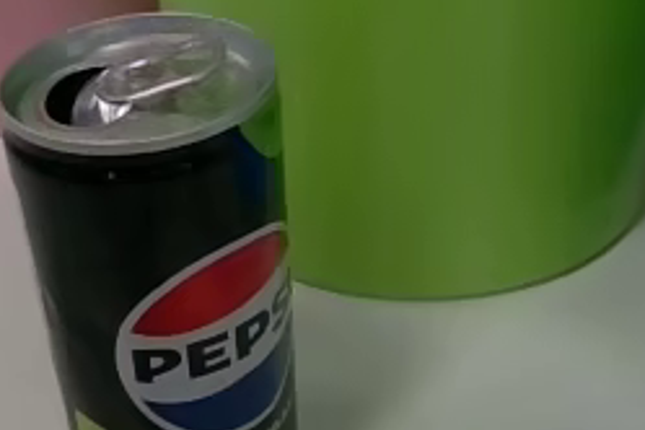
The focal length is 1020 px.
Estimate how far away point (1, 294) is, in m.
0.304
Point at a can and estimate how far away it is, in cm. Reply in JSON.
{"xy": [154, 211], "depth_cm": 17.2}
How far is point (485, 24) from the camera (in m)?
0.235
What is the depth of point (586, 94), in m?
0.252
